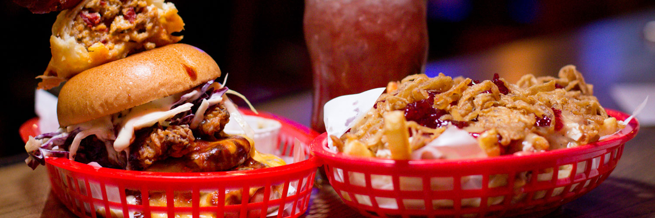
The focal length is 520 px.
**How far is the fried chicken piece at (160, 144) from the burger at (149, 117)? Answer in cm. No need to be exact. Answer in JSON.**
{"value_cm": 2}

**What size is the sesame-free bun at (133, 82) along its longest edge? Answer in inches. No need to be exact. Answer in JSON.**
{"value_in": 4}

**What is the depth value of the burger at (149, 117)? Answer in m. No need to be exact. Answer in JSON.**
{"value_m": 0.33}

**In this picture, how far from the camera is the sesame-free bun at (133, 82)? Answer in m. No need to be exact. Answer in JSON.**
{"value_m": 0.32}

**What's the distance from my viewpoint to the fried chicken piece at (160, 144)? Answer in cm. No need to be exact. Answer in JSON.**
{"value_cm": 32}

